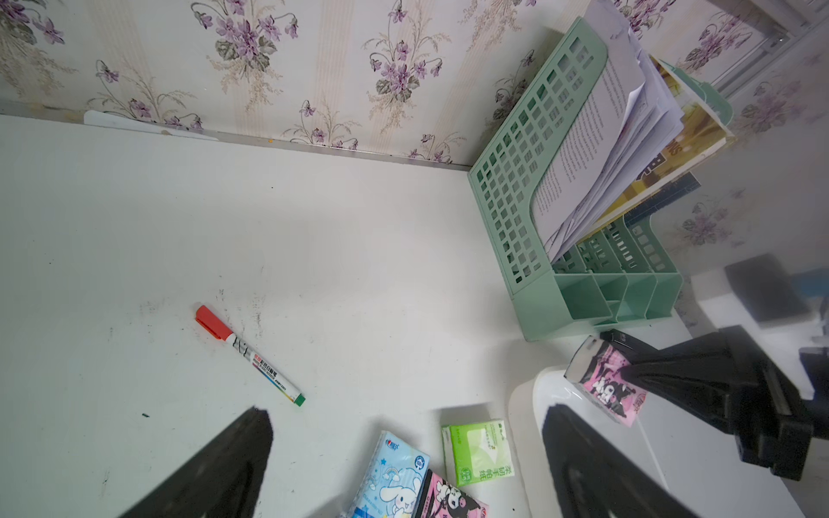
**Question:** If a line-scan sensor read this frame column by column starting from the right edge, which would it capture first, the marker pen at (208, 320) or the green packet at (476, 446)? Answer in JSON.
**Answer:** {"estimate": "the green packet"}

**Question:** From the camera's view, which side of the green packet at (476, 446) should I push, right or left, to slide it toward the marker pen at (208, 320)? Answer in JSON.
**Answer:** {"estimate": "right"}

**Question:** Would turning the camera left swing it away from or toward the mint-green file organiser at (614, 281)? Answer in JSON.
**Answer:** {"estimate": "away from"}

